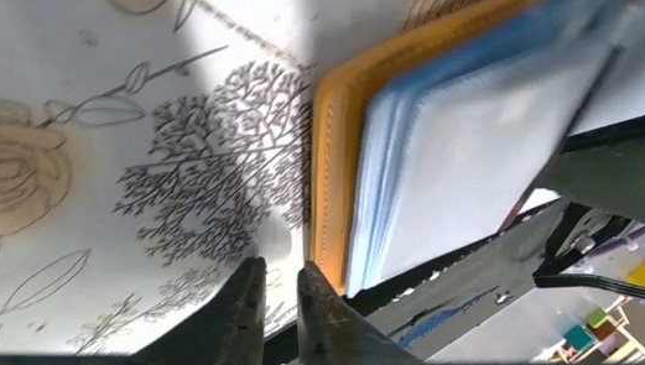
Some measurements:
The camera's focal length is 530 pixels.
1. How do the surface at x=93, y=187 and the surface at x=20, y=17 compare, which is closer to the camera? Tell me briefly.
The surface at x=20, y=17, by the look of it.
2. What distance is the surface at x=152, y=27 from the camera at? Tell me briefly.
It's 8.2 centimeters away.
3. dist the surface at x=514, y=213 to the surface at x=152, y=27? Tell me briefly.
Best guess: 15.0 centimeters.
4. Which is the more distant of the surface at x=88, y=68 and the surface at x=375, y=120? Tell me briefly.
It would be the surface at x=375, y=120.
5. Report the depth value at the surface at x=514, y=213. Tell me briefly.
Maybe 19.3 centimeters.
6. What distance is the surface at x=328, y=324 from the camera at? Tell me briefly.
9.4 centimeters from the camera.
